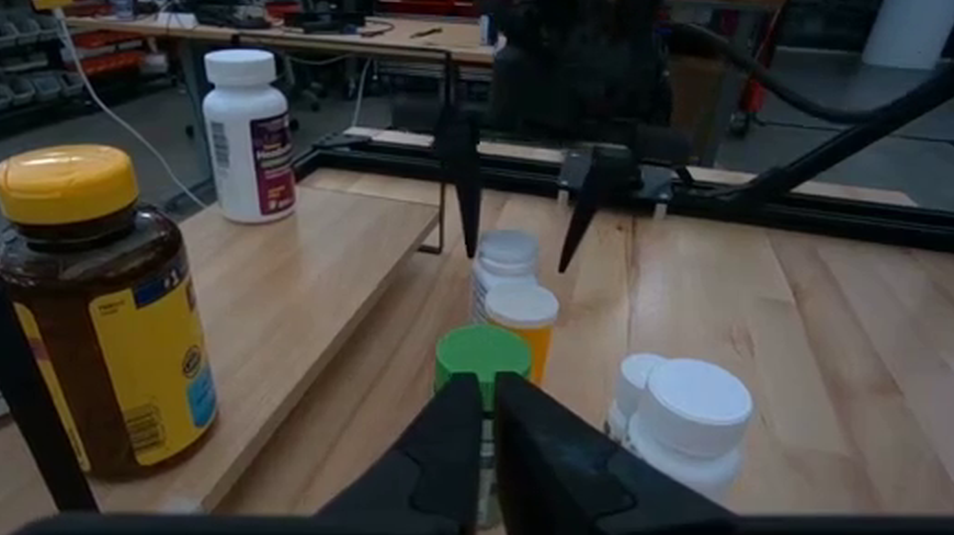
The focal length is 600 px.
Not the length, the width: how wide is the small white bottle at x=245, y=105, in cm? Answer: 6.6
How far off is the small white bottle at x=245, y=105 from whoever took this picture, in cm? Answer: 44.5
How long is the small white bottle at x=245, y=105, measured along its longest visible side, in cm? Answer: 13.1
